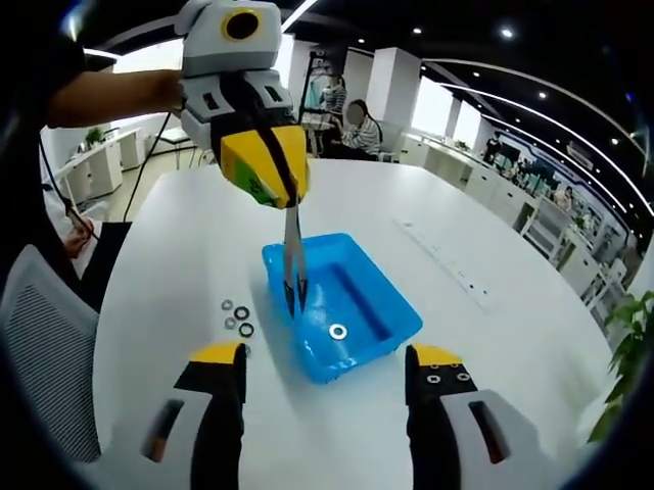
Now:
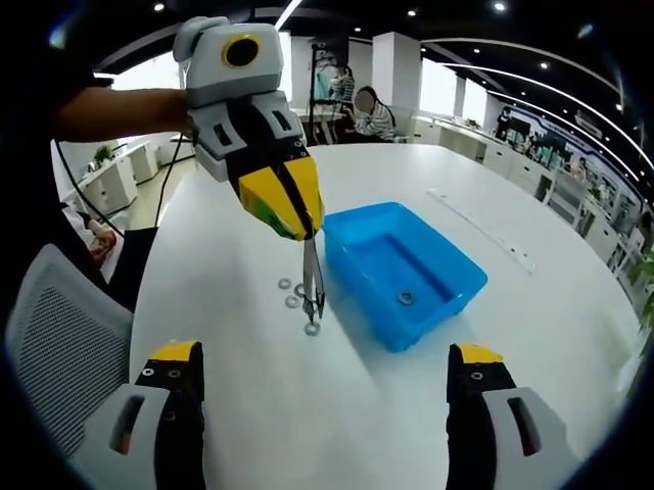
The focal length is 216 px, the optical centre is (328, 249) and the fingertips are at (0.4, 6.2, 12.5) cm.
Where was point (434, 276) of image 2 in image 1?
[373, 312]
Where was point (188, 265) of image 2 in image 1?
[152, 271]
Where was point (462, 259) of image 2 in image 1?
[399, 300]
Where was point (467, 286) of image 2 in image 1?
[402, 327]
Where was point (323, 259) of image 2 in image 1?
[265, 286]
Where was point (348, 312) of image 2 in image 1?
[279, 341]
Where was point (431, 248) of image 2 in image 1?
[373, 285]
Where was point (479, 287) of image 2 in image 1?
[415, 330]
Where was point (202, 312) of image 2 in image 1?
[160, 324]
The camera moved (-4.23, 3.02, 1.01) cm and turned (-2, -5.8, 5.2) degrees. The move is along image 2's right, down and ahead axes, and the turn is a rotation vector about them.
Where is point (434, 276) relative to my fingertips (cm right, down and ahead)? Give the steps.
Match in image 1: (373, 312)
Lens distortion: too large to triangulate
Depth ≈ 24.2 cm
Right of the camera ≈ 13.1 cm
Down from the camera ≈ 3.2 cm
From the fingertips = (right, down, depth) − fingertips = (13.1, 3.2, 24.2) − (0.4, 6.2, 12.5) = (12.7, -3.0, 11.7) cm
Would the fingertips close on that exact spot? no
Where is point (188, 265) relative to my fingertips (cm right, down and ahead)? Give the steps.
Match in image 1: (152, 271)
Lens distortion: too large to triangulate
Depth ≈ 25.6 cm
Right of the camera ≈ -19.5 cm
Down from the camera ≈ 2.3 cm
From the fingertips = (right, down, depth) − fingertips = (-19.5, 2.3, 25.6) − (0.4, 6.2, 12.5) = (-19.9, -3.9, 13.1) cm
Would the fingertips close on that exact spot? no
